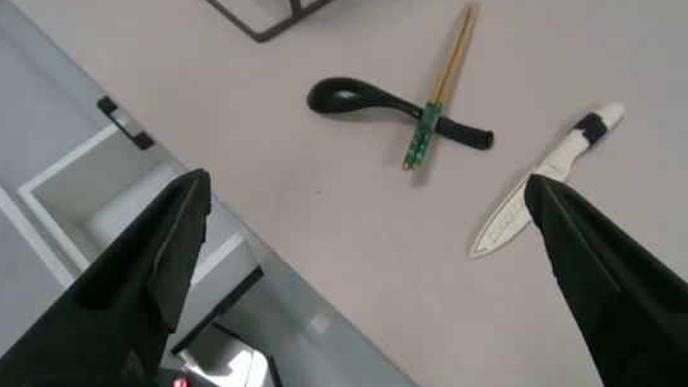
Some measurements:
**Question:** Which one is deeper in the image, the black spoon at (372, 99) or pixel (250, 18)?
**Answer:** pixel (250, 18)

**Question:** Which one is deeper in the image, pixel (228, 351) or pixel (466, 51)?
**Answer:** pixel (228, 351)

**Question:** Which one is deeper in the image, pixel (42, 120) or pixel (363, 152)?
**Answer:** pixel (42, 120)

**Question:** Pixel (577, 68): less than 80 cm from camera?
**Answer:** yes

**Question:** Checking: how far is pixel (193, 82) from my camera right now? In centimeters, please.
**Answer:** 39.2 cm

**Question:** how far away is the black spoon at (372, 99) from pixel (577, 68)
In centimeters, please.
**Answer:** 19.8 cm

